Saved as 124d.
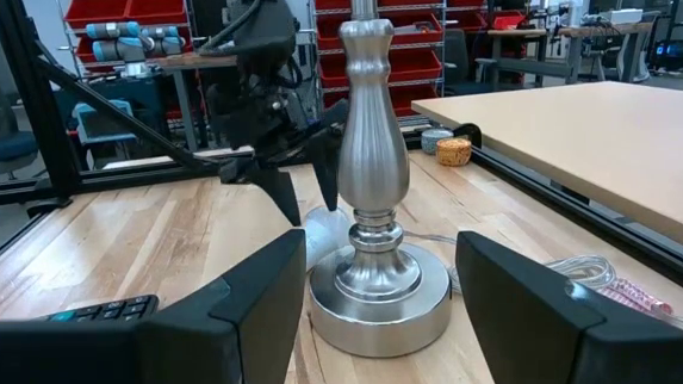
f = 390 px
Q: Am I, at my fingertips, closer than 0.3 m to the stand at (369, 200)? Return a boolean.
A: True
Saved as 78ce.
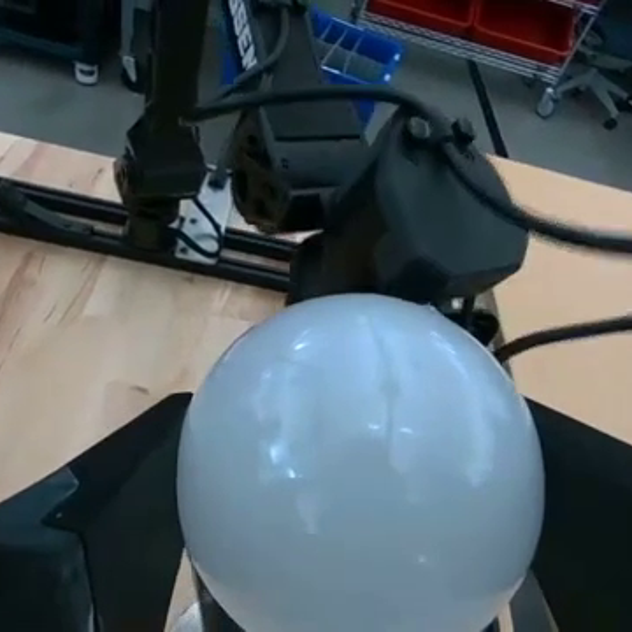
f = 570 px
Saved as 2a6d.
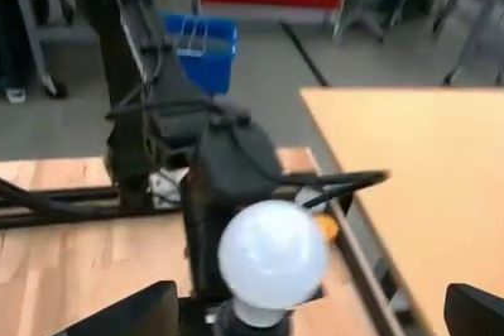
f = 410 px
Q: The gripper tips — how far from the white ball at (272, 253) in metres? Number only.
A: 0.12
